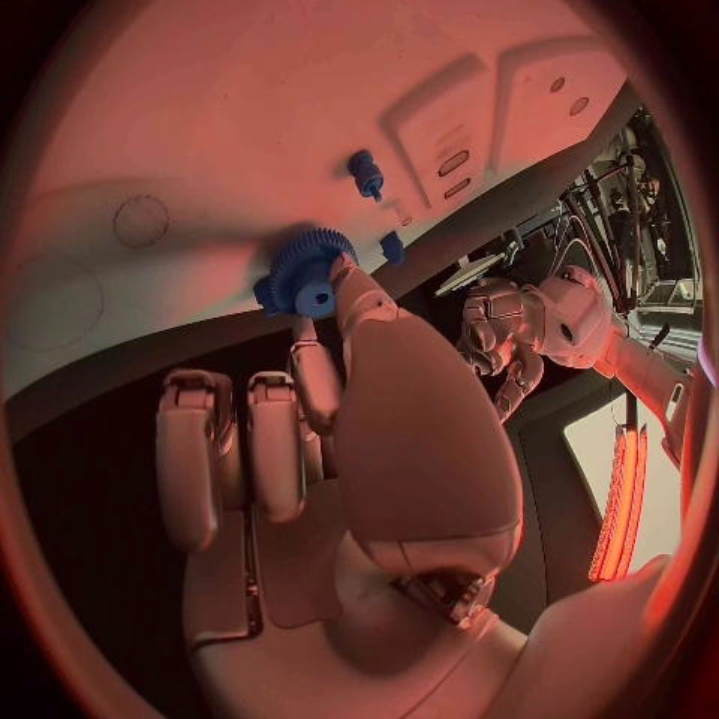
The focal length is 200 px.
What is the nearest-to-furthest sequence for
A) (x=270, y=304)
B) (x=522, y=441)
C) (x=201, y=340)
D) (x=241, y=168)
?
(x=241, y=168)
(x=270, y=304)
(x=201, y=340)
(x=522, y=441)

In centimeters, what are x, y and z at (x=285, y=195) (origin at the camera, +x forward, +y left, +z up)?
(8.2, 3.3, 6.3)

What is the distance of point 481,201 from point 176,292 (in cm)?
30.4

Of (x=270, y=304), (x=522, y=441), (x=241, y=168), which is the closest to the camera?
(x=241, y=168)

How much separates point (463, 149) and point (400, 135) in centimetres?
5.3

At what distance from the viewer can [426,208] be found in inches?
6.33

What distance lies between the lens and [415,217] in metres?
0.168

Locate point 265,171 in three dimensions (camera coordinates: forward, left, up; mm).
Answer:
(64, 36, 61)

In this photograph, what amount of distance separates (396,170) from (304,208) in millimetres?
58

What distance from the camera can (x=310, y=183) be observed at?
0.083 meters

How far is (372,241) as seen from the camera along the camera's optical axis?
0.177 m

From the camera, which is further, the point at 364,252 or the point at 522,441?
the point at 522,441

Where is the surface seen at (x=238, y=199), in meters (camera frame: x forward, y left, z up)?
(0.069, 0.050, 0.055)

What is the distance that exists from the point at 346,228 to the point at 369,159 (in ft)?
0.187

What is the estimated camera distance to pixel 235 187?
6.2cm

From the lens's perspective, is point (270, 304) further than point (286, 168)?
Yes

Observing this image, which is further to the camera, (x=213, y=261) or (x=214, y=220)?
(x=213, y=261)

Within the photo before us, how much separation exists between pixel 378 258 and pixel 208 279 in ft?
0.581

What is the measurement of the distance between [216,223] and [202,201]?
0.014 meters

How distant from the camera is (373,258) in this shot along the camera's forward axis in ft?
0.708

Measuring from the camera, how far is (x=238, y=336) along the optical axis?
0.222 meters

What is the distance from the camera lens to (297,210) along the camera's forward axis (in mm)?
95

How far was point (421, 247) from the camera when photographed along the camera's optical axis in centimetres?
26.8
